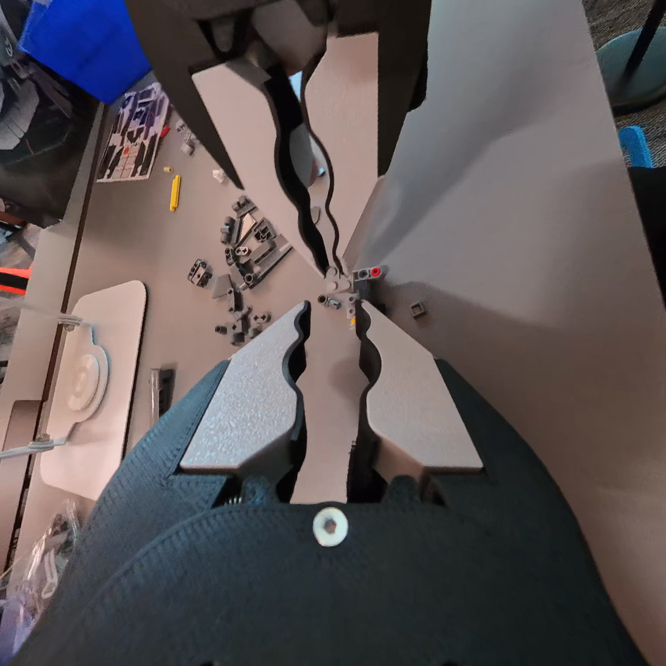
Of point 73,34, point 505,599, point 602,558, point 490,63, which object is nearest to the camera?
point 505,599

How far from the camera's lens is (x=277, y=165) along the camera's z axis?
0.12 m

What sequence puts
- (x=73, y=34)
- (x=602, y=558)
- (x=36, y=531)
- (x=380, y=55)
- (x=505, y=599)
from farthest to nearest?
(x=73, y=34) → (x=36, y=531) → (x=602, y=558) → (x=380, y=55) → (x=505, y=599)

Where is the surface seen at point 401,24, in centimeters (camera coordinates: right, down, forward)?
(1.9, -8.7, 7.9)

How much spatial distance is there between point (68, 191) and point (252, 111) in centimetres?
58.0

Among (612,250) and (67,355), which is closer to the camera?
(612,250)

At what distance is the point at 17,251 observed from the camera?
120.59 inches

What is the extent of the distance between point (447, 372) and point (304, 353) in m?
0.05

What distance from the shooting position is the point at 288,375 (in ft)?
0.29

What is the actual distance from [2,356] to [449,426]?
4.05 metres

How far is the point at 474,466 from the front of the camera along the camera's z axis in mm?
63

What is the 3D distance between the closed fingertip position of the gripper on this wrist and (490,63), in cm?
18.5

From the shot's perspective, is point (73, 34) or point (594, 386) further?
point (73, 34)

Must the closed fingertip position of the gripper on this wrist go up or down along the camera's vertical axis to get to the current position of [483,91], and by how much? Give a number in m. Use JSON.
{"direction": "up", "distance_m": 0.136}

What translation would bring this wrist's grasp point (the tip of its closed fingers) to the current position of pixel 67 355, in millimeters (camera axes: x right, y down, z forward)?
(-334, 43, 200)

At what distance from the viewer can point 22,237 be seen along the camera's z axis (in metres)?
3.10

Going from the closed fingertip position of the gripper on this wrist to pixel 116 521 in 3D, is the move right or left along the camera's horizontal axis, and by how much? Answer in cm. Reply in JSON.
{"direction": "left", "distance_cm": 4.1}

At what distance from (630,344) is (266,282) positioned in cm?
21.8

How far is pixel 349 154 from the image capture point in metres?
0.11

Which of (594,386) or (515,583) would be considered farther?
(594,386)

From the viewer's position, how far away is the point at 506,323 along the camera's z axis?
0.14 metres

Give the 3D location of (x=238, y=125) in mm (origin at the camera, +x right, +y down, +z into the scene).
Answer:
(-36, -78, 106)

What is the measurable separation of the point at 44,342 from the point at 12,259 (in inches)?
163.03

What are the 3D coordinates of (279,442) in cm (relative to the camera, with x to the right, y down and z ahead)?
(-1.3, 2.7, 6.8)

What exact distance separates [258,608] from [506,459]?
0.06 meters

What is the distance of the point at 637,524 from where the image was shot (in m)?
0.11

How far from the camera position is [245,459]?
6.4 centimetres
